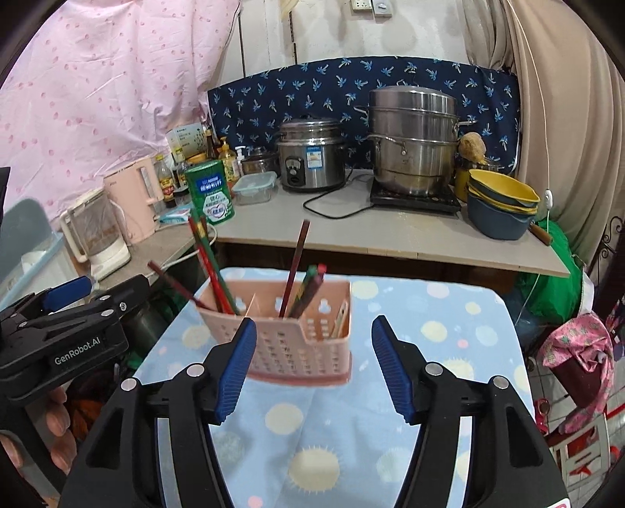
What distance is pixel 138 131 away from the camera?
653 mm

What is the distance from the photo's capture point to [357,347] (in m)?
0.363

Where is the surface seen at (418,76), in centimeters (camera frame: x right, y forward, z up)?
(41.1, 67.8, 73.5)

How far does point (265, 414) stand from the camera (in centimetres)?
28.3

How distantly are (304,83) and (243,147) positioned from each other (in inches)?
16.60

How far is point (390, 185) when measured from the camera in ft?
2.228

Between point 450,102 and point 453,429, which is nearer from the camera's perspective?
point 453,429

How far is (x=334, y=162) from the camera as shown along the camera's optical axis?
0.790m

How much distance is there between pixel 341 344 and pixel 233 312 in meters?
0.154

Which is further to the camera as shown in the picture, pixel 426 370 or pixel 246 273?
pixel 246 273

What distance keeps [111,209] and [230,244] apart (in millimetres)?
432

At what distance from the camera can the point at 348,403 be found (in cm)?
28.6

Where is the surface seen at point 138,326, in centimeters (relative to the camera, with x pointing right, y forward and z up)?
(-50.0, 54.0, -18.1)

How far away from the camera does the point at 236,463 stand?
0.723 feet

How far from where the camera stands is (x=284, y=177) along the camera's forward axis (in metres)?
0.826

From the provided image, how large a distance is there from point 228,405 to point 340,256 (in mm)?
554

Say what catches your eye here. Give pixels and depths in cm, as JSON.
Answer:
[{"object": "pale wooden utensil", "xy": [341, 318], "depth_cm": 30.0}]

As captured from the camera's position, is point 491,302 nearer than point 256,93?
Yes
